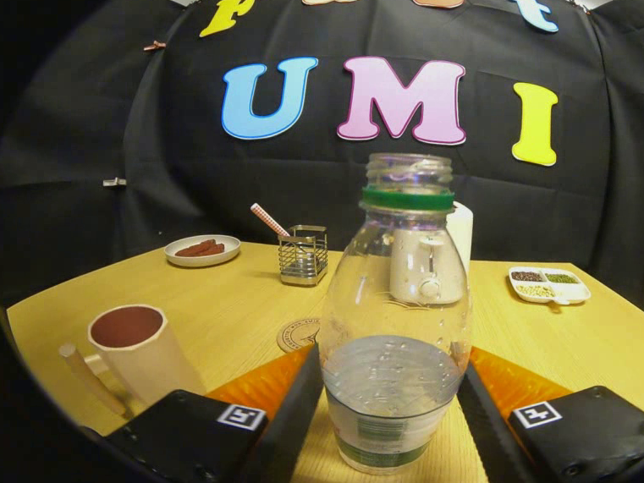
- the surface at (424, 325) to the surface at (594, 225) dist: 91.1 cm
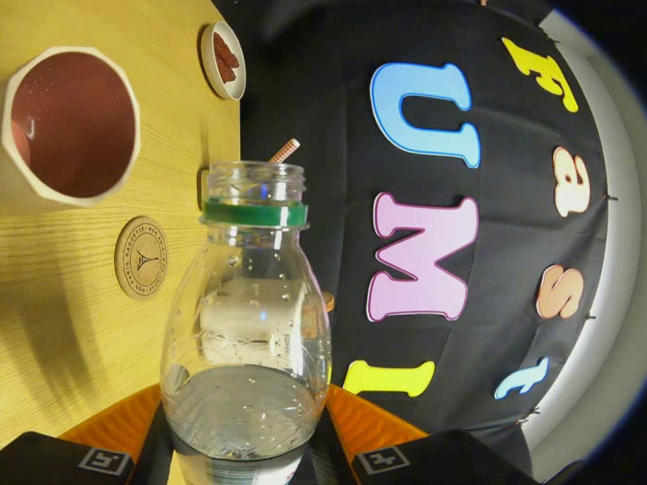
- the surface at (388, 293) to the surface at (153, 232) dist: 59.9 cm
